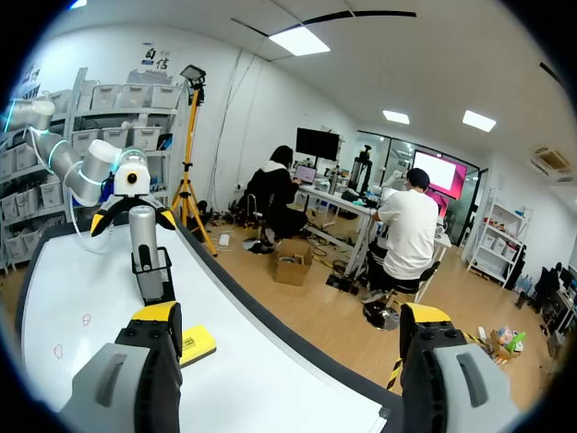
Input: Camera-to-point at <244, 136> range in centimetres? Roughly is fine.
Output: 279 cm
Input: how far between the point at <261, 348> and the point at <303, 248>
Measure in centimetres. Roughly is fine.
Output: 171 cm
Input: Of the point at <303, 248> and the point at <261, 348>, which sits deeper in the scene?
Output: The point at <303, 248>
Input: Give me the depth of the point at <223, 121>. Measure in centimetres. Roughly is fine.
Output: 244 cm
